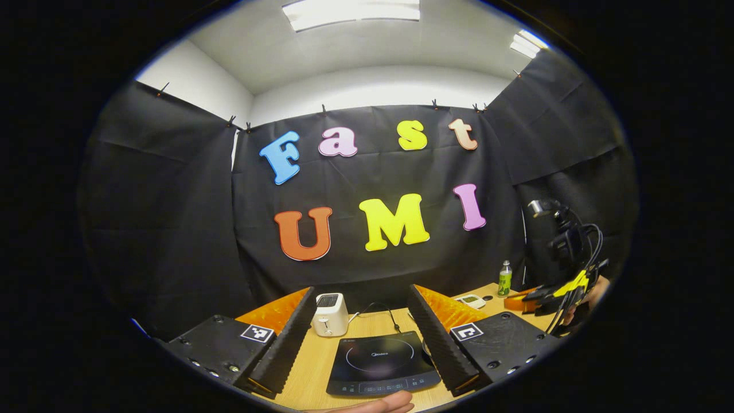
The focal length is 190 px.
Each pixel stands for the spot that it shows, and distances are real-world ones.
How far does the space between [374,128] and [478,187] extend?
2.271 ft

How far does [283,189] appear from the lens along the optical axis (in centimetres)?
87.9

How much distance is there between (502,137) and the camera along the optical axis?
0.850 meters

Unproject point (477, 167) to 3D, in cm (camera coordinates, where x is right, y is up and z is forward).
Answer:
(64.0, 27.7, 89.1)

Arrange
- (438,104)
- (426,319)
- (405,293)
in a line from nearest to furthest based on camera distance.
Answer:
(426,319) < (405,293) < (438,104)

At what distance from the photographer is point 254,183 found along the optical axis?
87.1 cm

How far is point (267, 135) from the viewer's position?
91.2 centimetres

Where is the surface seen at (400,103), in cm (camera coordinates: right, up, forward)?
(24.8, 87.1, 110.4)

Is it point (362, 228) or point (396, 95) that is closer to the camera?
point (362, 228)

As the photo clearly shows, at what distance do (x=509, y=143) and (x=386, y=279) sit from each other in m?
1.163

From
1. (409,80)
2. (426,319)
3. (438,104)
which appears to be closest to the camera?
(426,319)

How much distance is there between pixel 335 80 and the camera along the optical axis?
1449mm

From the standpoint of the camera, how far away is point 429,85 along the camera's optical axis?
1218 mm

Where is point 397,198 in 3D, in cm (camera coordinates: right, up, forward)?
(15.4, 6.5, 90.5)

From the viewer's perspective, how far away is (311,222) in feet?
2.822

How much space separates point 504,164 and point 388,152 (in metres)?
0.739

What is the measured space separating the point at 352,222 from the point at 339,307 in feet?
1.472

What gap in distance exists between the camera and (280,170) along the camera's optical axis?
0.897m

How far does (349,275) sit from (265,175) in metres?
0.738

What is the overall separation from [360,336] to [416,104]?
1.559m

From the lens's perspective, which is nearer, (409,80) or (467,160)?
(467,160)

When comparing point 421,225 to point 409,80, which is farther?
point 409,80

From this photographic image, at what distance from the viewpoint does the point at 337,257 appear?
2.726 feet
